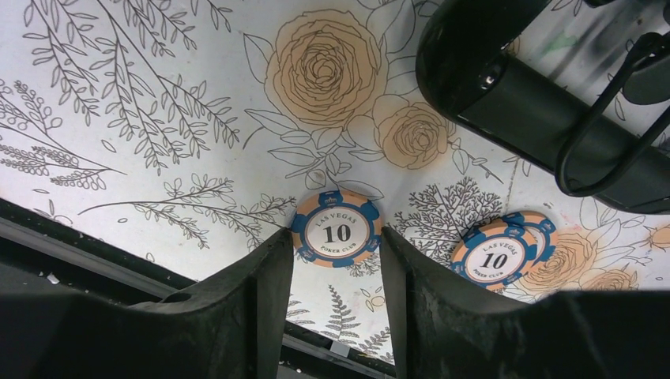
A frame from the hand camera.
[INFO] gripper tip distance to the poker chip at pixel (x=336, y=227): 0.5 cm
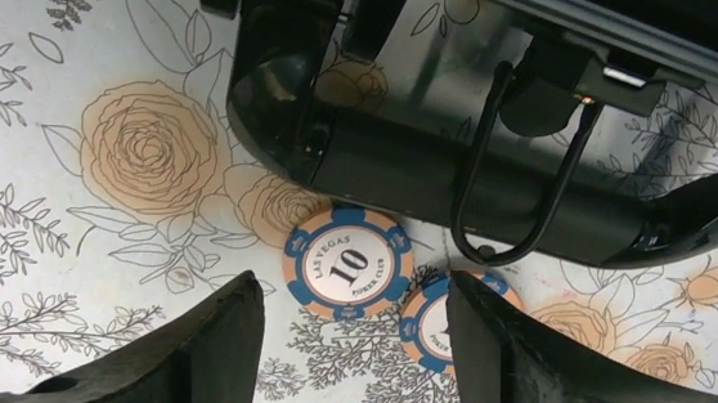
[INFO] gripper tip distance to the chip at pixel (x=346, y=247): 1.9 cm
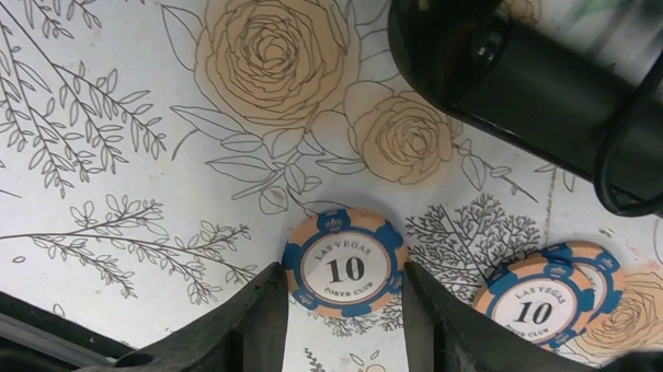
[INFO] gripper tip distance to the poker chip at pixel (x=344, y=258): 0.6 cm
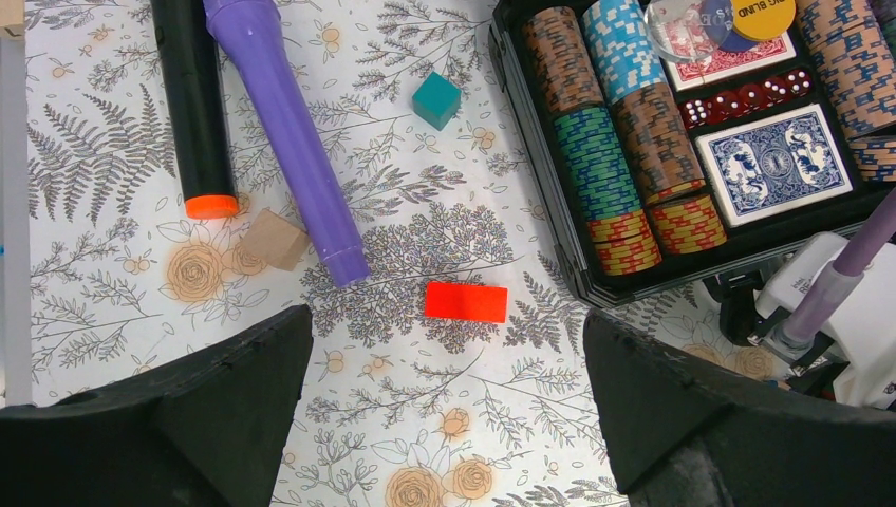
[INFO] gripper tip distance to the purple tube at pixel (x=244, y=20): 26.8 cm
